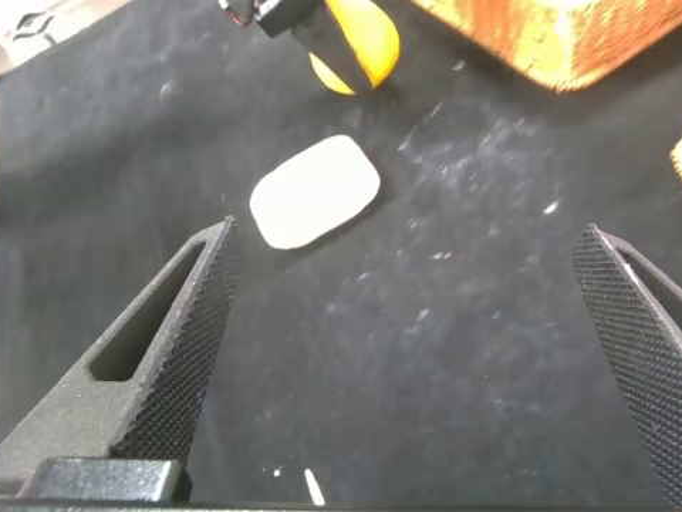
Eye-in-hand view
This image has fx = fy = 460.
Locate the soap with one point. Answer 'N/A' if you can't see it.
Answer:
(x=316, y=191)
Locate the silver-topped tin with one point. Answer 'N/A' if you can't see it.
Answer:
N/A
